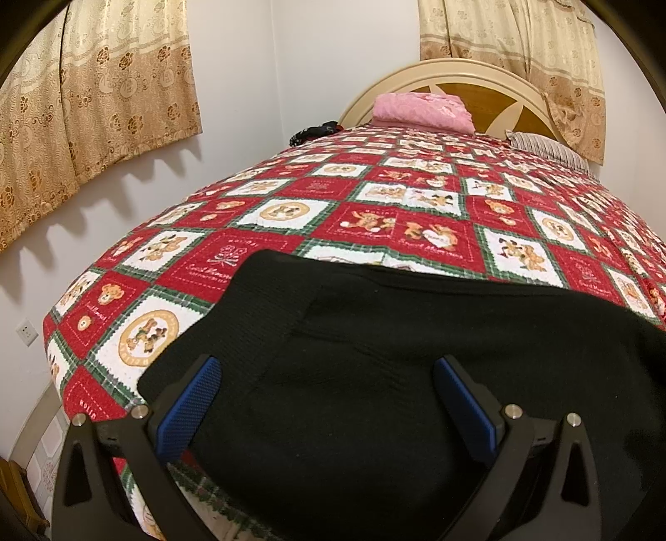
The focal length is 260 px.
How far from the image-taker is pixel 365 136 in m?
0.828

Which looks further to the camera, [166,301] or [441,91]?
[441,91]

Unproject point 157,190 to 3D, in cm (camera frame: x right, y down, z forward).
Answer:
(-81.1, -44.7, 97.7)

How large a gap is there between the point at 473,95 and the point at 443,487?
6.224 feet

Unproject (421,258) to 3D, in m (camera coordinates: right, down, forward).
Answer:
(0.075, -0.020, 0.191)

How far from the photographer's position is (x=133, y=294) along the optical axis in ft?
0.581

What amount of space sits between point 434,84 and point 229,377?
1879mm

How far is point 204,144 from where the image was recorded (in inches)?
45.54

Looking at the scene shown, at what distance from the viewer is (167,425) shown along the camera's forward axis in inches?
2.36

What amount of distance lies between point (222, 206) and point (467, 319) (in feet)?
1.033

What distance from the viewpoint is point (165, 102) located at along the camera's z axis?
2.543ft

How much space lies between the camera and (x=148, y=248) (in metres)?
0.240

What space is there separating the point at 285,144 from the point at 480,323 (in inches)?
82.27

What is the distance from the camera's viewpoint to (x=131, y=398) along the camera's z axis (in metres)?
0.106

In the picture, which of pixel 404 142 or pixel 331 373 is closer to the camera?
pixel 331 373

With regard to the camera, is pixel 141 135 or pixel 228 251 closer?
pixel 228 251

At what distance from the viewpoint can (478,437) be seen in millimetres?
62

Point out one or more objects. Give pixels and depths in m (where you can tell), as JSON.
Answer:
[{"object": "pink folded blanket", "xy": [421, 108], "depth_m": 1.056}, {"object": "wooden headboard", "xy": [462, 79]}, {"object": "striped pillow", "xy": [550, 150]}]
